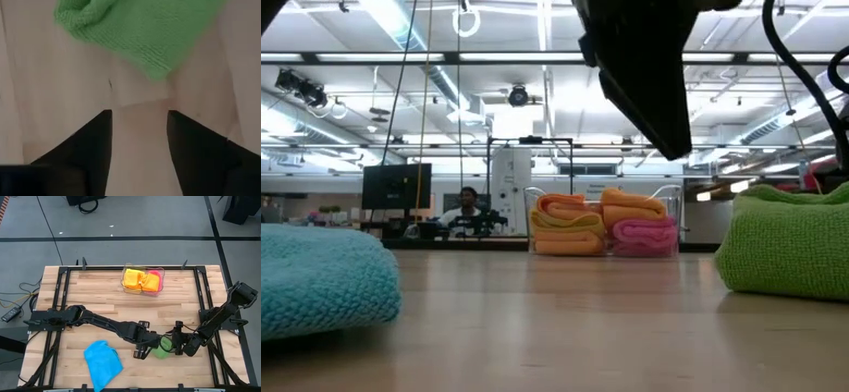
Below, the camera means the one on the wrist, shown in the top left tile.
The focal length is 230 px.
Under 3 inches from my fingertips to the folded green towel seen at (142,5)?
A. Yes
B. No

B.

